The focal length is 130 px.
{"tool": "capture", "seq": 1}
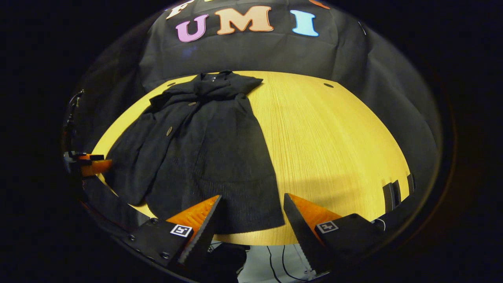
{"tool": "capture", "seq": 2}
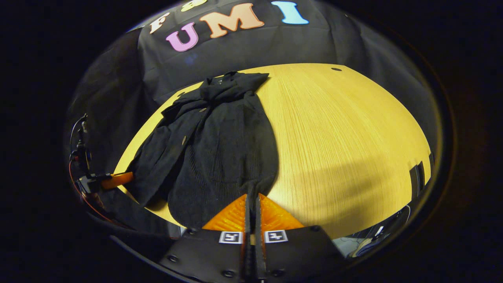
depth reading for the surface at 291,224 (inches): 3
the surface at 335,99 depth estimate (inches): 10
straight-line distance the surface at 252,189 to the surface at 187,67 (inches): 42
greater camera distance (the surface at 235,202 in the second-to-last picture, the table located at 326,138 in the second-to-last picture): table located at 326,138 in the second-to-last picture
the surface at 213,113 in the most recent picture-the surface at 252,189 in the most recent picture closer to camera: surface at 252,189 in the most recent picture
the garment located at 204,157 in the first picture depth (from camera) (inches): 8
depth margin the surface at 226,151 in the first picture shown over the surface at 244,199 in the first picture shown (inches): 2
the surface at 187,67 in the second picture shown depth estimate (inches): 27
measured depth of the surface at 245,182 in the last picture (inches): 6
